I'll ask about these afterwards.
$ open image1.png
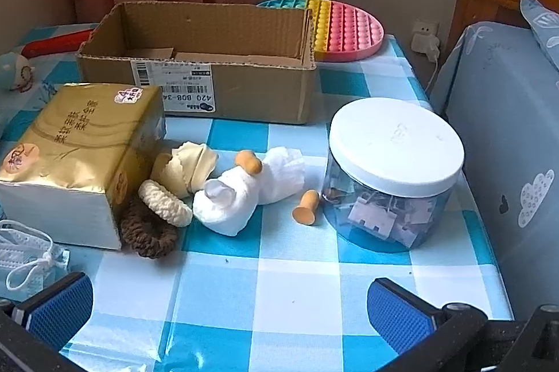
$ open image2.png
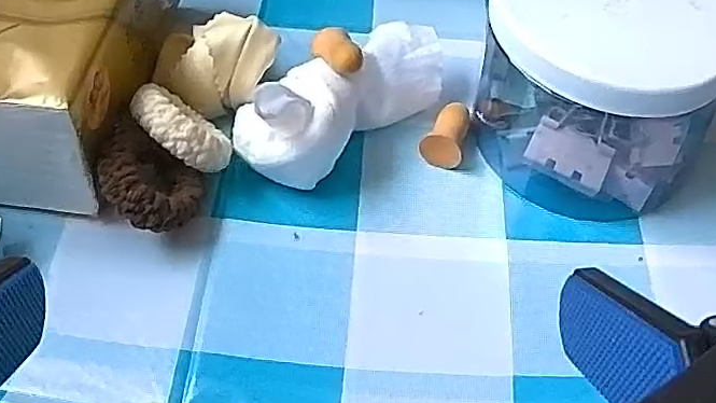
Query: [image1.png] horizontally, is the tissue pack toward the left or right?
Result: left
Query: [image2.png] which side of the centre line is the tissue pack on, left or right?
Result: left
